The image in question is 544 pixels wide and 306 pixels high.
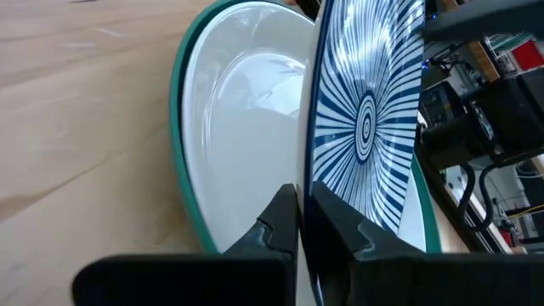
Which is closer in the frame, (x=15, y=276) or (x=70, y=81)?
(x=15, y=276)

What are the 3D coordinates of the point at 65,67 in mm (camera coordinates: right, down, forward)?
(-97, -40, 129)

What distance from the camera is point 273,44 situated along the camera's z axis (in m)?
0.227

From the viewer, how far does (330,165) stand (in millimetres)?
127

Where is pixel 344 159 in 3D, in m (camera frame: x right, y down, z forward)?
(0.037, 0.003, 0.139)

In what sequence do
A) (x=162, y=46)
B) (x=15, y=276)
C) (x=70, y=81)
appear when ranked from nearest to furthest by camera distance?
(x=15, y=276) → (x=70, y=81) → (x=162, y=46)

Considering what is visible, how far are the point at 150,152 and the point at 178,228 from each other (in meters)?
0.040

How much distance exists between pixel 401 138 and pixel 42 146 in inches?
7.55

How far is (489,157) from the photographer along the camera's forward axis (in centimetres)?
32.8

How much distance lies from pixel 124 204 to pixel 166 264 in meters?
0.103

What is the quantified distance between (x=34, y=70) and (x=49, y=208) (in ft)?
0.203

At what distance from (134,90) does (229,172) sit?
0.069 meters

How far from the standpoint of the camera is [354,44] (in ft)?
0.418

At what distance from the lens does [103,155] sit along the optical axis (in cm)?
12.5

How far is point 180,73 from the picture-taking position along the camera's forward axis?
147 millimetres

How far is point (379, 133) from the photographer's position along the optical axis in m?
0.166

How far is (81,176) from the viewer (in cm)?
11.6

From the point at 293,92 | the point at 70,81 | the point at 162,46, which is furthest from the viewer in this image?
the point at 293,92

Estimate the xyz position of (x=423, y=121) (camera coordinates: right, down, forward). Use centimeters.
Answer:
(22.1, -4.6, 40.1)

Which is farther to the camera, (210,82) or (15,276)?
(210,82)

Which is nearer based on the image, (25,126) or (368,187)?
(25,126)

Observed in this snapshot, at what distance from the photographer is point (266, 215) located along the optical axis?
77 mm

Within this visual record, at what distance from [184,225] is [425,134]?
35.7 centimetres
